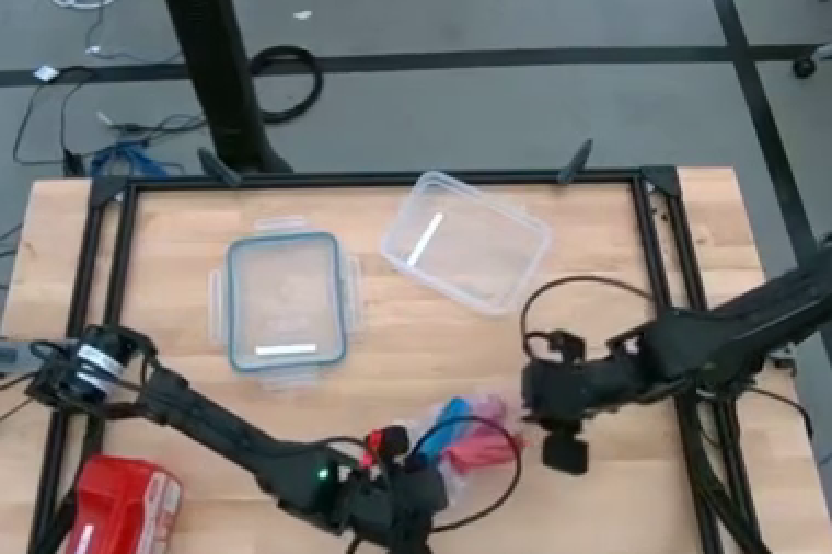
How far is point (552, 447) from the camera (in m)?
0.854
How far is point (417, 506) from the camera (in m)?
0.740
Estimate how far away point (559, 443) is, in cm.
85.5
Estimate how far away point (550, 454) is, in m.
0.851
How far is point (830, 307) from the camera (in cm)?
77.8
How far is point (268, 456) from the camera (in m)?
0.721
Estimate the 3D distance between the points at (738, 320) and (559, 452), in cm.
25.9
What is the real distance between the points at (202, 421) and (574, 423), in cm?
46.7
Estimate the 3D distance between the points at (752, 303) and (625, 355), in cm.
14.0
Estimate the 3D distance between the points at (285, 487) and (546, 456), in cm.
33.0
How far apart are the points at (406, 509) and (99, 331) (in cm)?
36.6
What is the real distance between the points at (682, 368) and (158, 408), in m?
0.539
